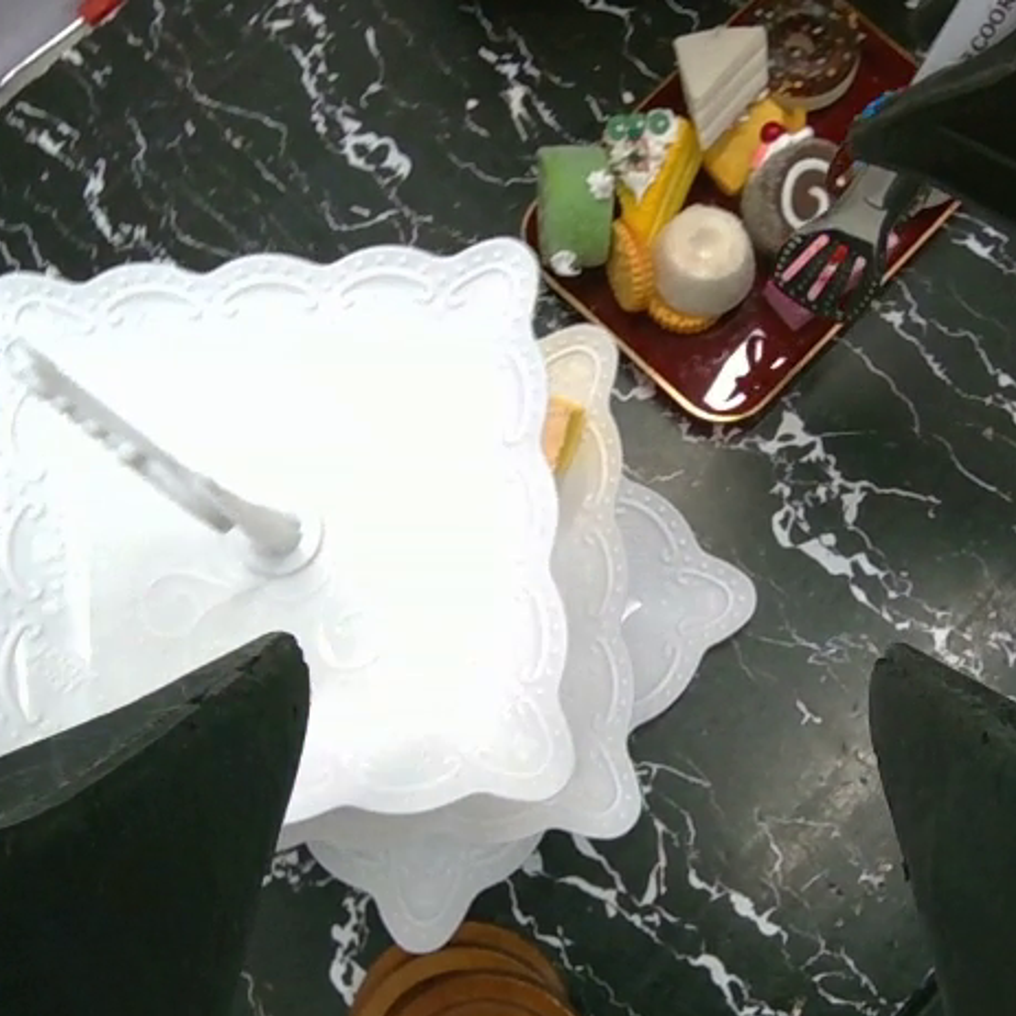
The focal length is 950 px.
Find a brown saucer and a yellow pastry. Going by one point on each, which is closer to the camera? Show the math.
Brown saucer: pixel (490, 1010), depth ≈ 43.5 cm
Yellow pastry: pixel (652, 143), depth ≈ 49.0 cm
Depths: 43.5 < 49.0
Closer to the camera: brown saucer
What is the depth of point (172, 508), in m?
0.248
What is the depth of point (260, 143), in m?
0.544
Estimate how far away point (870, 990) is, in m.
0.470
